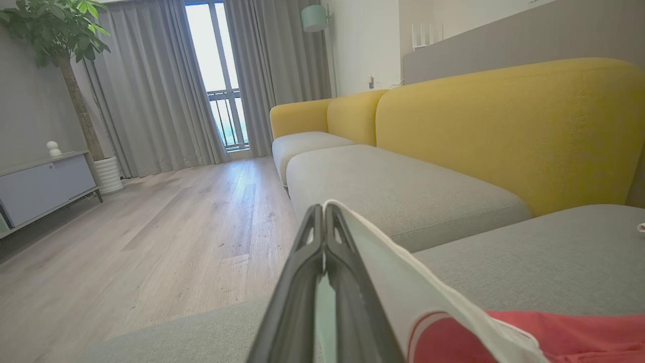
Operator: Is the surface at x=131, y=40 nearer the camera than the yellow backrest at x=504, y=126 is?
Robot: No
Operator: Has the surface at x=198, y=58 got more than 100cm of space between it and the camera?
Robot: Yes
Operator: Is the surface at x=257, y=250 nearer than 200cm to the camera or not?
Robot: Yes
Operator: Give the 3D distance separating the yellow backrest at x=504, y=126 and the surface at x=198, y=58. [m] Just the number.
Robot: 3.519
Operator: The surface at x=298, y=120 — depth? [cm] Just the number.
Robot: 259.5
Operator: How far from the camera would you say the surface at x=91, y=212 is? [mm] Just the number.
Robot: 2009
